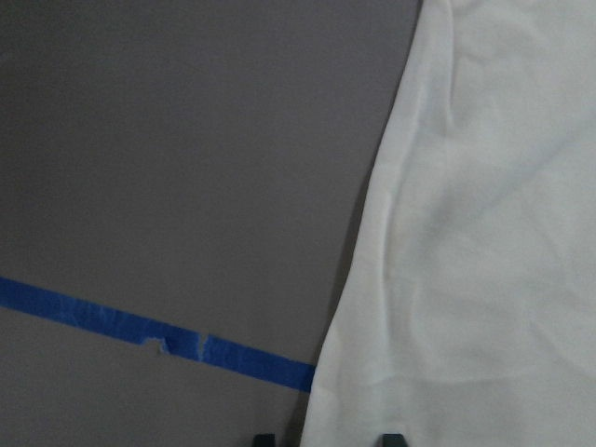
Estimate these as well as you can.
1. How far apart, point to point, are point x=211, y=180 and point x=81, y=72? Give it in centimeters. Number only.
5.8
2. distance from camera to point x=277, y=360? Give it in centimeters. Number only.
15.5
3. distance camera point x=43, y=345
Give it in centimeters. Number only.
15.3
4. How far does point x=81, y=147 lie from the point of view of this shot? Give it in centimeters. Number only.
15.0
